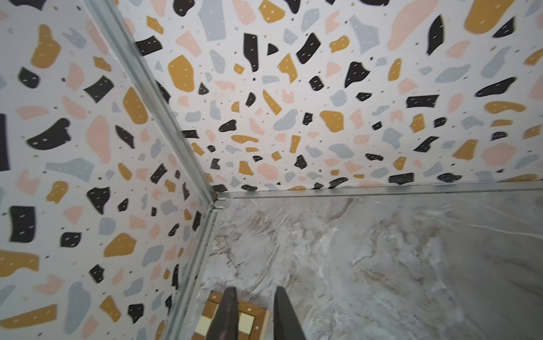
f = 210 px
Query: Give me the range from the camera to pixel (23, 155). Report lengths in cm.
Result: 24.9 cm
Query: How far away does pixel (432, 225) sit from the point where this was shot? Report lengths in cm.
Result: 45.6 cm
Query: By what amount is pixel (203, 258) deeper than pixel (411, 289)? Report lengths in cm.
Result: 11.1 cm
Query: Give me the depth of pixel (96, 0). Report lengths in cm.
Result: 32.4 cm
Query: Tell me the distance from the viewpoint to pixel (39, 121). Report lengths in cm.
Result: 26.7 cm
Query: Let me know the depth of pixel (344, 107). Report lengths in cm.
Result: 43.9 cm
